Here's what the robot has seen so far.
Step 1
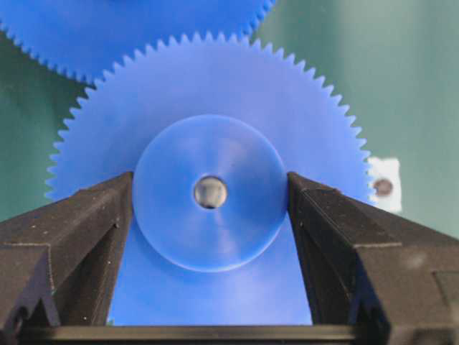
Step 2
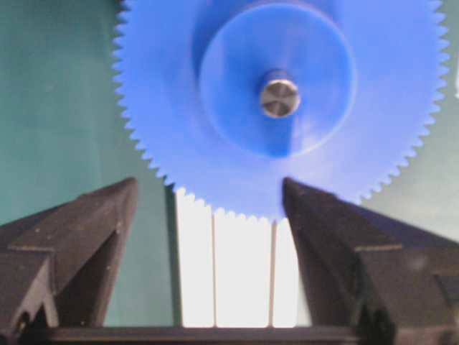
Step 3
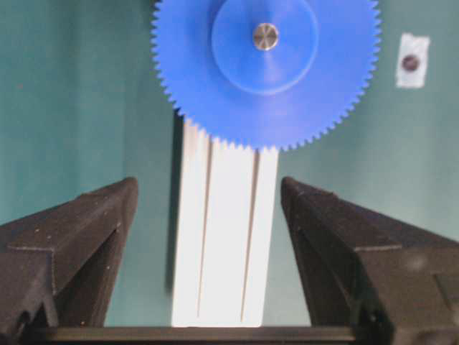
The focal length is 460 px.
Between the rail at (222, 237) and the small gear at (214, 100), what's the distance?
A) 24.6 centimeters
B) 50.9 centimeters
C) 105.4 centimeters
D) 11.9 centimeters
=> D)
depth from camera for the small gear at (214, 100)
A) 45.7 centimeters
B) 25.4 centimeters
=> B)
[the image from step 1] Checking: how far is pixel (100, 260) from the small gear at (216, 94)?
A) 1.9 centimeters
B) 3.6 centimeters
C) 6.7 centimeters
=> C)
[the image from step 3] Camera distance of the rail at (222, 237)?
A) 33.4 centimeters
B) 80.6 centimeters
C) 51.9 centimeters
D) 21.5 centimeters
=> A)
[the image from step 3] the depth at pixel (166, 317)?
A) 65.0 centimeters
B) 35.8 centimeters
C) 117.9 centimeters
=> B)
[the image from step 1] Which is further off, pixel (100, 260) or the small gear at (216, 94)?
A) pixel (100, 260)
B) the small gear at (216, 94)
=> B)
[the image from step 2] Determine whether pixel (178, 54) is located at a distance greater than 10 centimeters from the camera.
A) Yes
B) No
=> A)
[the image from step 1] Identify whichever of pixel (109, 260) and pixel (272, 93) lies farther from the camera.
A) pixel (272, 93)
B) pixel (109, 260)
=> A)
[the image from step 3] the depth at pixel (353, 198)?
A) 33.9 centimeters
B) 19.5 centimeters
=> A)
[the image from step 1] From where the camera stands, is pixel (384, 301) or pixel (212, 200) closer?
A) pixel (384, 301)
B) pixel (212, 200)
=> A)
